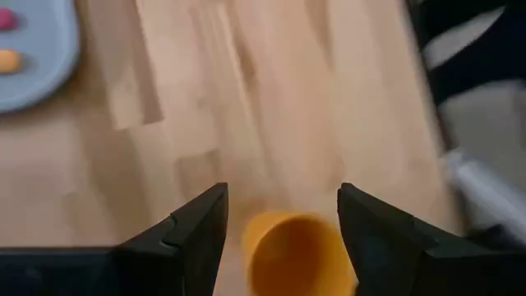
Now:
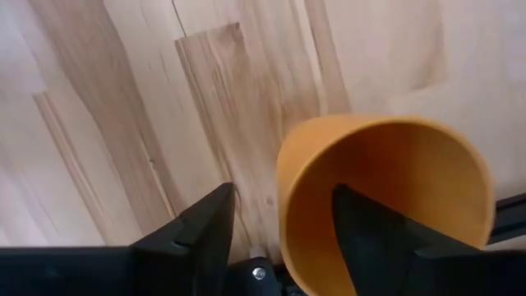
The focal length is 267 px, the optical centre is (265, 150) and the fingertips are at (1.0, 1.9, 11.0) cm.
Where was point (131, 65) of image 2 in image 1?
[144, 171]
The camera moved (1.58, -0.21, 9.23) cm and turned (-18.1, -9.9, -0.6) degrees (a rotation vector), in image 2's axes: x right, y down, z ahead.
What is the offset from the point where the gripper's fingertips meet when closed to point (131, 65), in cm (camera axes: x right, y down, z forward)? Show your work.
Match in image 1: (144, 171)
Lens distortion: small
Corrected for the turn = (144, 171) rotated by (18.1, 9.9, 0.6) degrees = (194, 85)
Parallax in x = 194 - 131 = 63 px
Pixels from centre = 194 - 265 = -71 px
Depth = (focal length * move right - pixels from centre * move ahead) / parallax = (267 * 1.58 - (-71) * 9.23) / 63 = (421.86 - (-655.33)) / 63 = 1077.19 / 63 = 17.1 cm
Right of the camera = (x - centre x) * depth / focal length = (131 - 265) * 17.1 / 267 = -8.6 cm
Down from the camera = (y - centre y) * depth / focal length = (65 - 150) * 17.1 / 267 = -5.4 cm
Offset = (right, down, depth) - fingertips = (-8.6, -5.4, 17.1) - (1.0, 1.9, 11.0) = (-9.6, -7.3, 6.1) cm
If I closed now, would that point be between the fingertips? no
